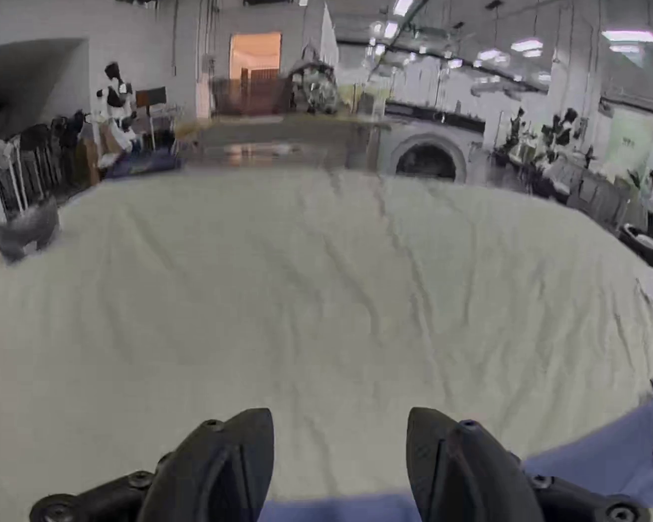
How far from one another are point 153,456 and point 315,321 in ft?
0.73

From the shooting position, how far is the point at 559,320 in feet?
1.12

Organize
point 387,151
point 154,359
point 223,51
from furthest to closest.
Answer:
point 223,51 > point 387,151 > point 154,359

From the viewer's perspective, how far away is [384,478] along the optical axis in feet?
0.58

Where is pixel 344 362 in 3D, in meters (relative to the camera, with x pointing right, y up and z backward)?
(0.018, -0.104, -0.278)

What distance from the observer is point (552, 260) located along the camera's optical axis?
0.50 meters

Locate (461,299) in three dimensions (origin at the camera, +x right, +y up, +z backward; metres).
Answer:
(0.194, -0.053, -0.376)

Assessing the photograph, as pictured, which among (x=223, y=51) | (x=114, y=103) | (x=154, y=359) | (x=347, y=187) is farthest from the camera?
(x=223, y=51)

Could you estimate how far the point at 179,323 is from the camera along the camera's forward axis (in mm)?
298

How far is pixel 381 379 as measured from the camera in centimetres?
26.1

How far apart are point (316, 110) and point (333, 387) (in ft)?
4.08

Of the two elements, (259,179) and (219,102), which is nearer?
(259,179)

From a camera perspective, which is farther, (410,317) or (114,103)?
(114,103)

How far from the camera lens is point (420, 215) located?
2.051 feet

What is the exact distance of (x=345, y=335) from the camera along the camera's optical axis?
0.31m

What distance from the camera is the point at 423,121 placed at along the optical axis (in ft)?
4.34

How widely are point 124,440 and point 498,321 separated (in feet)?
1.50

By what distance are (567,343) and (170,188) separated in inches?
36.65

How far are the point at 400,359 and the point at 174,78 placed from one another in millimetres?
6610

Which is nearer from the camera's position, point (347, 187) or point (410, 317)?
point (410, 317)

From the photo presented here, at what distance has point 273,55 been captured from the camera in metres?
5.10

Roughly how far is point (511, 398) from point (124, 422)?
39.1 cm

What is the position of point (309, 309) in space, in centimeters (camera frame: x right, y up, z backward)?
(-2.0, -5.9, -33.9)
